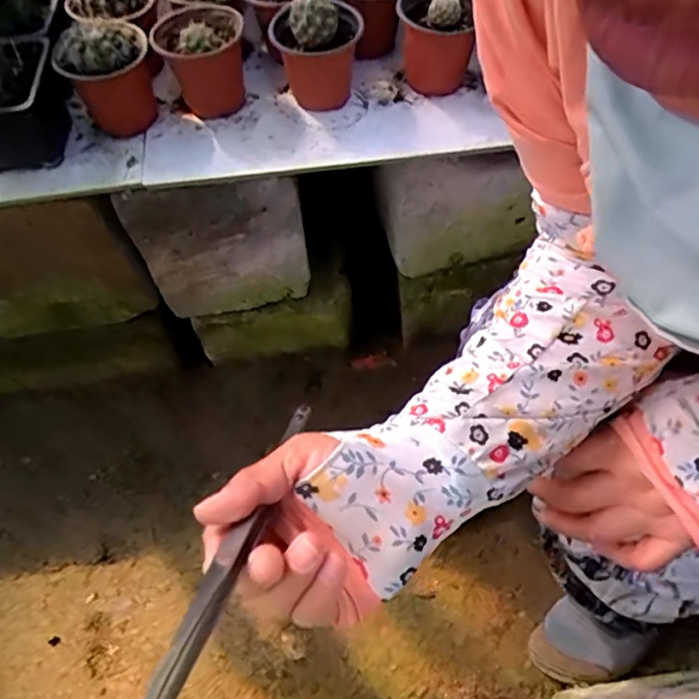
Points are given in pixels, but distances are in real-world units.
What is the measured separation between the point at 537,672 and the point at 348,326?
525 mm

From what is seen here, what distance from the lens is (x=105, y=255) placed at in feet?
2.14

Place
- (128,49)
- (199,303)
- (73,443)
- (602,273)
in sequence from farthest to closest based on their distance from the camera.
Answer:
(73,443), (199,303), (128,49), (602,273)

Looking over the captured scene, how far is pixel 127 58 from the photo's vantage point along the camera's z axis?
0.53 meters

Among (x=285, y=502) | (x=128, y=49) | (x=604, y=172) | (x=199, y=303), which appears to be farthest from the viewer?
(x=199, y=303)

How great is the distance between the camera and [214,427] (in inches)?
32.44

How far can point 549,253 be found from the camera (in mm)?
348

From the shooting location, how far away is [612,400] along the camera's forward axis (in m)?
0.33

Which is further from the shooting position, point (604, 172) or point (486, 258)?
point (486, 258)

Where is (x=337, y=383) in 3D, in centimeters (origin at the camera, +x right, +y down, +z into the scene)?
(-2.0, 5.5, 88.9)

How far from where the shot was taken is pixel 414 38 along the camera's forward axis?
591mm

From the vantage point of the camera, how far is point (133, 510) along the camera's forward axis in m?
0.81

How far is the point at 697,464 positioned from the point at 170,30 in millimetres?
616

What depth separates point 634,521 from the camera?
0.35 metres

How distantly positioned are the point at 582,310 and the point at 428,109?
379 millimetres

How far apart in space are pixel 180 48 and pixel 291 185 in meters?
0.17

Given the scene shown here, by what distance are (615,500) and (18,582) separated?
0.80m

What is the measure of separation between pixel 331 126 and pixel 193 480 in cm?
53.1

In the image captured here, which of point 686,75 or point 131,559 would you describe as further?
point 131,559

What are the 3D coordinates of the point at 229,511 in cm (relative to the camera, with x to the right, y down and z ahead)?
(-5.9, 7.9, 26.7)

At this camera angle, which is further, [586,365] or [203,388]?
[203,388]

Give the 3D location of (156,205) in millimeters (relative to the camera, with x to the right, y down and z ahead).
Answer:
(-207, -155, 584)

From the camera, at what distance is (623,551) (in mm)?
359
